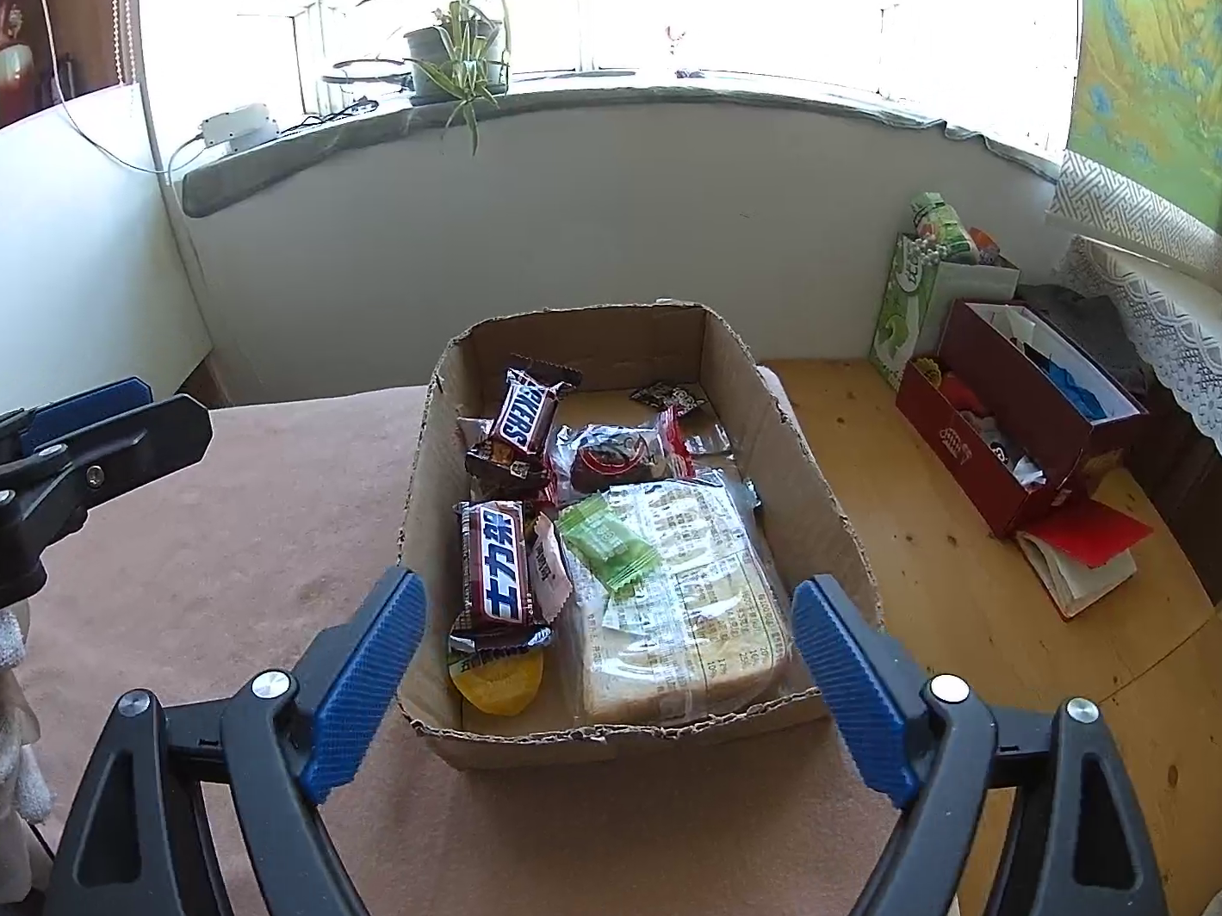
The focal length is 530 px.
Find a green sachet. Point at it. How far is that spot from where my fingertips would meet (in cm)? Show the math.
Where the fingertips would meet: at (608, 581), depth ~ 12.9 cm
Green sachet: at (606, 541), depth ~ 22.4 cm
Ahead = object depth - fingertip depth = 22.4 - 12.9 = 9.5 cm
Right of the fingertips ~ 0.0 cm
Down from the fingertips ~ 0.9 cm
Straight-line distance = sqrt(ahead**2 + right**2 + down**2) = sqrt(9.5**2 + 0.0**2 + 0.9**2) = 9.5 cm
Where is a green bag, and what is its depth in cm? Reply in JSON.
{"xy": [912, 295], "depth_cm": 69.5}
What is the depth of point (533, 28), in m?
1.062
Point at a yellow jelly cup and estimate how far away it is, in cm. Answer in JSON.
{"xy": [499, 683], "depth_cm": 18.9}
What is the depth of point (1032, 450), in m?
0.521
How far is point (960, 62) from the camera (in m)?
1.046
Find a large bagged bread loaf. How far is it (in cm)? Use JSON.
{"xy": [688, 606], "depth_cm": 18.9}
